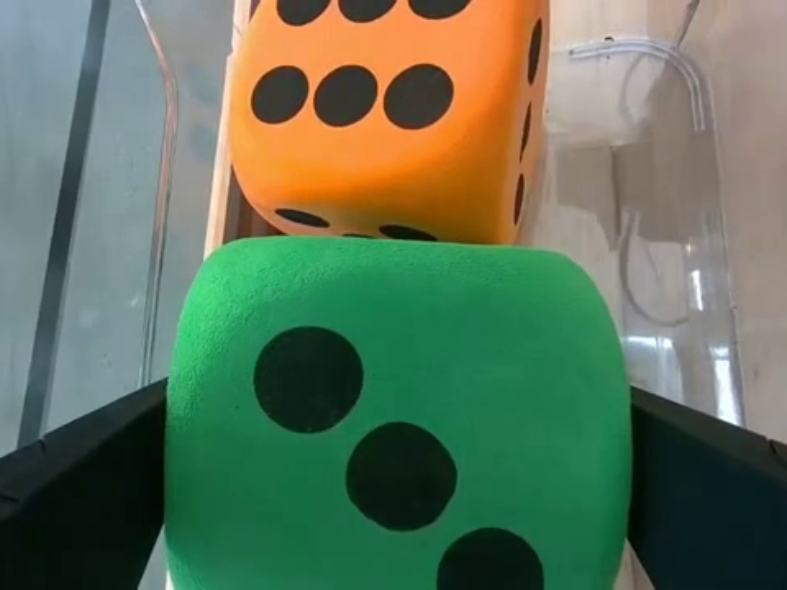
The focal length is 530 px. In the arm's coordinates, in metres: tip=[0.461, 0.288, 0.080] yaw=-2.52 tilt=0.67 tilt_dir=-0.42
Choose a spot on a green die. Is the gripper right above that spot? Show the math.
Green die: pixel (394, 443)
Spot straight below the gripper: (388, 392)
Error right in the image ~ 0.008 m
Error up in the image ~ -0.009 m
Image right, in the arm's axes = (cos(yaw), sin(yaw)) = (cos(-2.52), sin(-2.52)) = (-0.813, -0.582)
Image up, in the arm's axes = (-sin(yaw), cos(yaw)) = (0.582, -0.813)
Move = error right * image right + error up * image up = 0.008 * (-0.813, -0.582) + (-0.009) * (0.582, -0.813) = (-0.012, 0.003) m
New position = tip + move = (0.461, 0.288) + (-0.012, 0.003) = (0.449, 0.291) m
Length of the move = sqrt((-0.012)**2 + 0.003**2) = 0.012 m
Lined up (within 0.02 m)? 0.012 < 0.02, so yes
